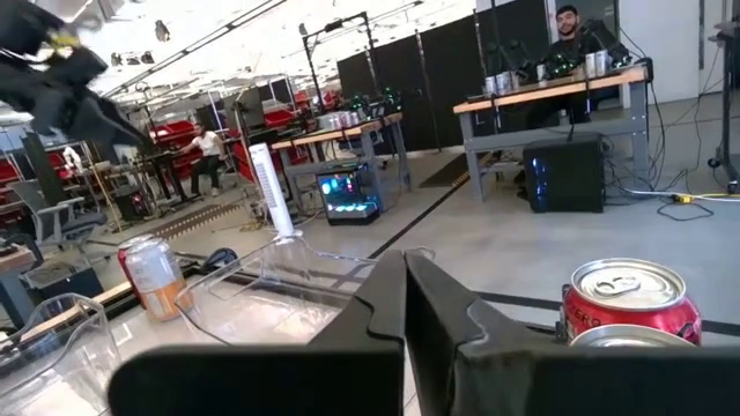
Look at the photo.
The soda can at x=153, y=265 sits 57.5 cm from the camera.
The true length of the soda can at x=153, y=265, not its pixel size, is 13.0 cm.
